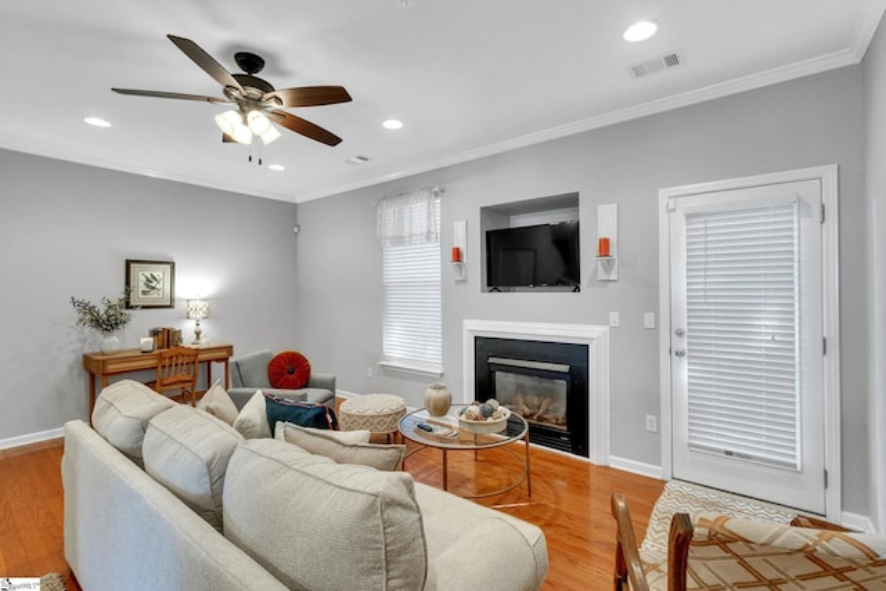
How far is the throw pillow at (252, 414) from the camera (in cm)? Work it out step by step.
Opposite edges: (257, 389), (257, 439)
True size ≈ 20.3 cm
Size in pixels = 439 - 389 = 50 px
Focal length ≈ 410 px
Distance = focal length * true size / size in pixels = 410 * 20.3 / 50 = 166.5 cm
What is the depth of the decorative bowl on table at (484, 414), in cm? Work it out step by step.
Opposite edges: (458, 416), (510, 416)
True size ≈ 32.7 cm
Size in pixels = 510 - 458 = 52 px
Distance = focal length * true size / size in pixels = 410 * 32.7 / 52 = 257.8 cm
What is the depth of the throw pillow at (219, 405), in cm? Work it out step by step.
Opposite edges: (199, 399), (236, 418)
True size ≈ 19.4 cm
Size in pixels = sqrt((236 - 199)^2 + (418 - 399)^2) = 42 px
Distance = focal length * true size / size in pixels = 410 * 19.4 / 42 = 189.4 cm
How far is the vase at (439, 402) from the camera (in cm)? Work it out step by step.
Opposite edges: (438, 382), (438, 417)
True size ≈ 23.9 cm
Size in pixels = 417 - 382 = 35 px
Distance = focal length * true size / size in pixels = 410 * 23.9 / 35 = 280.0 cm
